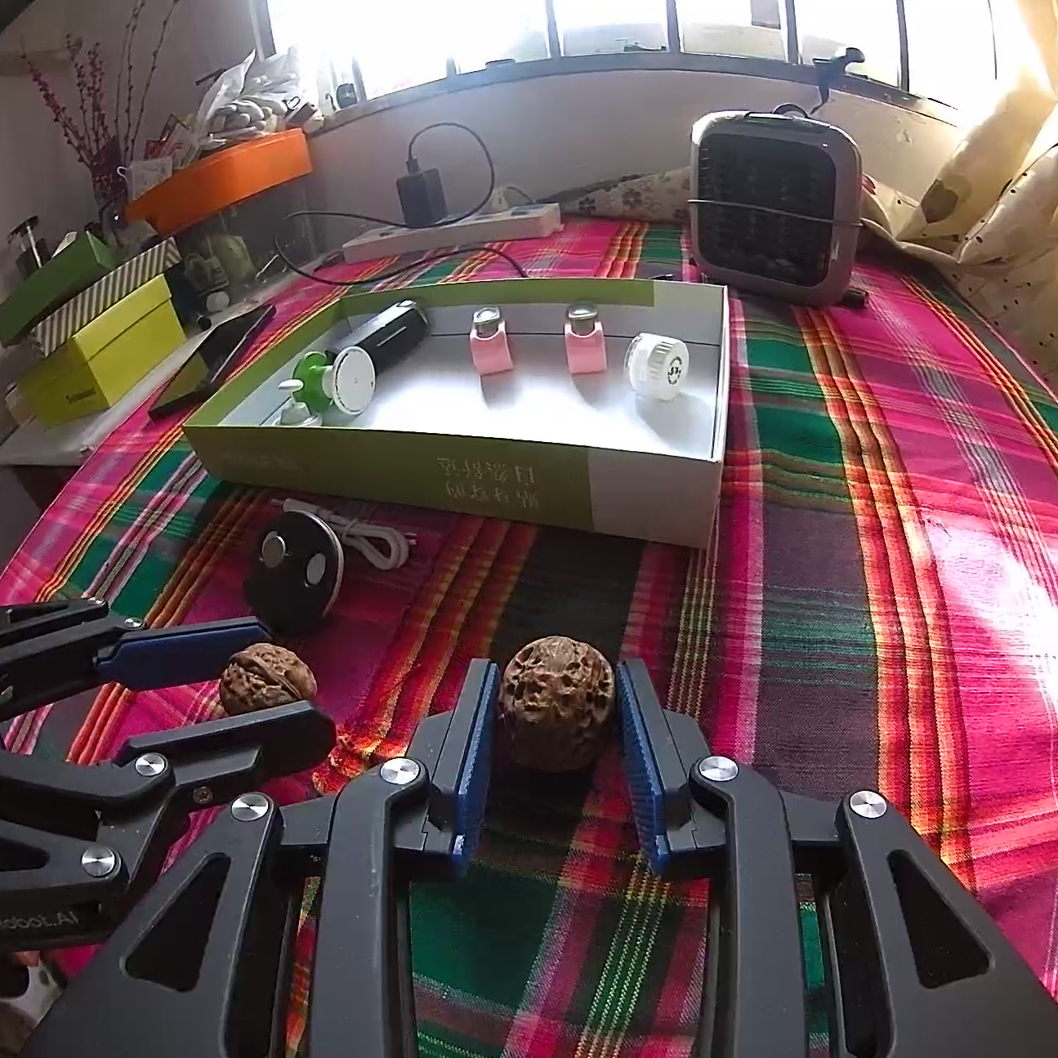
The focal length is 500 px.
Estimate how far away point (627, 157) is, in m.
0.45
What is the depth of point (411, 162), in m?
0.43
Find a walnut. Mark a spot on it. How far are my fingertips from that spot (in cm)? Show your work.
Where the fingertips would meet: at (555, 687), depth ~ 12.9 cm
Walnut: at (557, 687), depth ~ 10.2 cm
Forward = object depth - fingertip depth = 10.2 - 12.9 = -2.7 cm
Right of the fingertips ~ 0.0 cm
Down from the fingertips ~ -0.8 cm
Total distance = sqrt(forward**2 + right**2 + down**2) = sqrt((-2.7)**2 + 0.0**2 + (-0.8)**2) = 2.8 cm
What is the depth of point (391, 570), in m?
0.17
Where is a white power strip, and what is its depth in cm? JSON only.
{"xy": [539, 219], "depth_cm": 43.0}
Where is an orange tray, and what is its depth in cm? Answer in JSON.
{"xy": [239, 171], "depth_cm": 38.6}
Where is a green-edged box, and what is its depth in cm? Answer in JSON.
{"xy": [539, 444], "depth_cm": 14.1}
